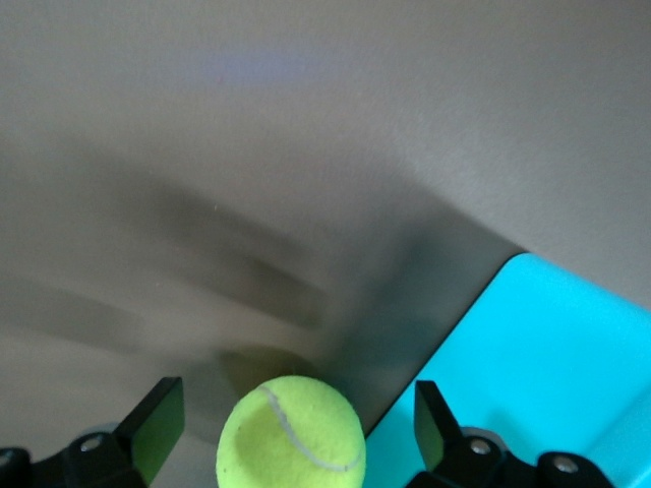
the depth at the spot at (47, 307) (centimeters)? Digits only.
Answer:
15.8
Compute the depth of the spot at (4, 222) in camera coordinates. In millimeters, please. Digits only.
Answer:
142
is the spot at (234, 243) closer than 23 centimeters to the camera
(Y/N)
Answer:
Y
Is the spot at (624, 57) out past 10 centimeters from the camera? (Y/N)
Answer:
Y
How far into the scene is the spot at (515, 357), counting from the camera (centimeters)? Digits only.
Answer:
17.0
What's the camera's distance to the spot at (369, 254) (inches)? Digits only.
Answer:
7.3
